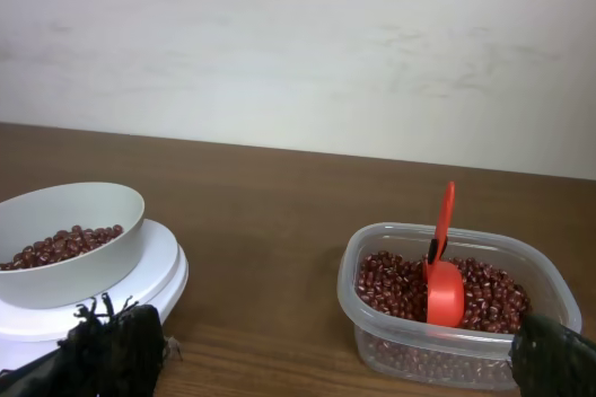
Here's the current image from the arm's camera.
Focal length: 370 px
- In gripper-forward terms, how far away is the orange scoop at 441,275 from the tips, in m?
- Around 0.152 m forward.
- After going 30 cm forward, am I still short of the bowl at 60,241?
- no
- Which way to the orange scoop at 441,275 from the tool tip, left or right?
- Right, that's it.
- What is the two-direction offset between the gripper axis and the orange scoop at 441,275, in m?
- To center the orange scoop at 441,275 on the tool axis, the gripper moves 0.073 m to the right and 0.098 m down.
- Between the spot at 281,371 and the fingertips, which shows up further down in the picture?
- The spot at 281,371 is further down in the picture.
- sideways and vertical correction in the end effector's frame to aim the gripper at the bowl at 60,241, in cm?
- To line the gripper up with the bowl at 60,241 in its own frame, it should move 23.5 cm to the left and 9.0 cm down.
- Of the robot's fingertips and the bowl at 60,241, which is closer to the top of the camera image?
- The bowl at 60,241 is nearer the top of the camera image than the robot's fingertips.
